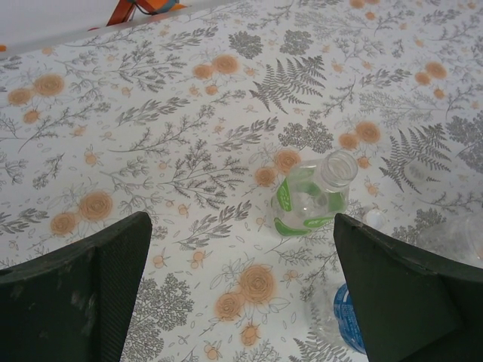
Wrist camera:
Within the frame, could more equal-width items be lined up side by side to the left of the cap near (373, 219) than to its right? yes
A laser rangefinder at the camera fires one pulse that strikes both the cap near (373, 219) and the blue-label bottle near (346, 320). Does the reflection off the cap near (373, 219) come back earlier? no
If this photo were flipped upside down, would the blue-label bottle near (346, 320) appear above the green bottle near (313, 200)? yes
